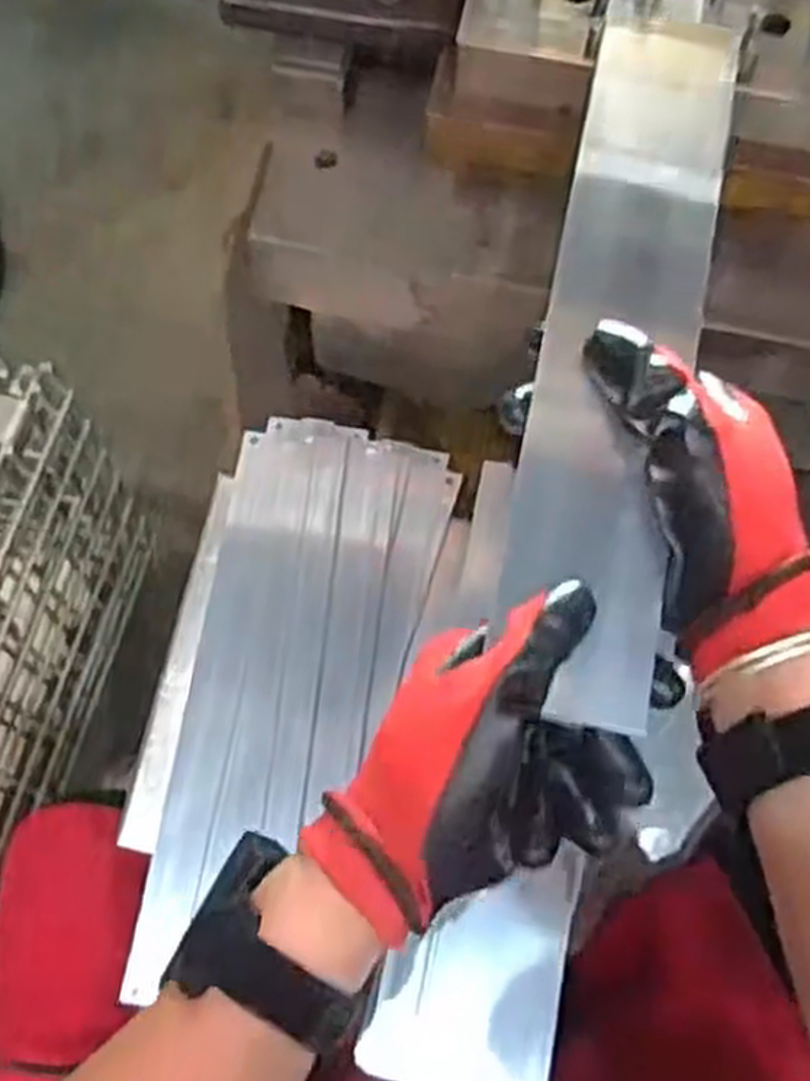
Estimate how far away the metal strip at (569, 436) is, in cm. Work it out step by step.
Edges: (658, 24), (564, 722)
Physical span ≈ 28.4 cm
Span in the image = √((658 − 564)² + (722 − 24)²) = 704 px
Focal length ≈ 1110 px
Distance from the camera = focal length × physical span ÷ span in the image = 1110 × 28.4 ÷ 704 = 44.8 cm
